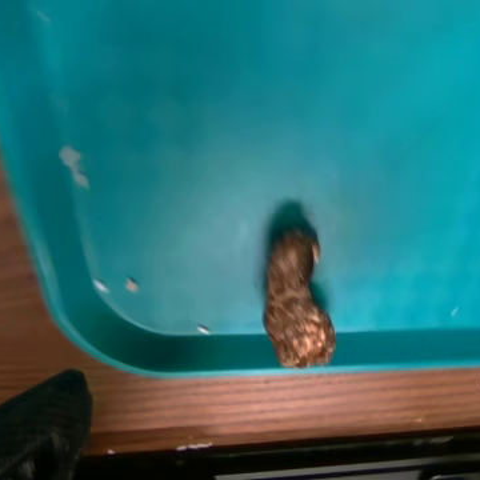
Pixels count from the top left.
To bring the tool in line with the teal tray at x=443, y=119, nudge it right.
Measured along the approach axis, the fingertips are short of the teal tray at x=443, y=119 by 10.2 cm.
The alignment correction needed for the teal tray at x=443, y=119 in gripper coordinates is 5.9 cm to the right and 4.1 cm up.
